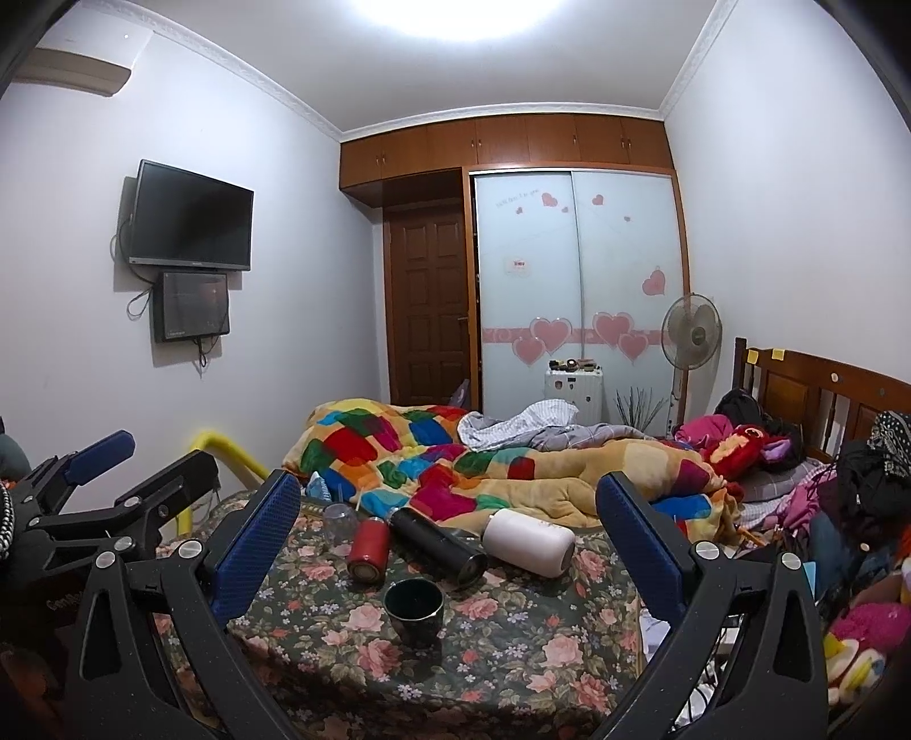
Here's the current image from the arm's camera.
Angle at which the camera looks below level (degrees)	10°
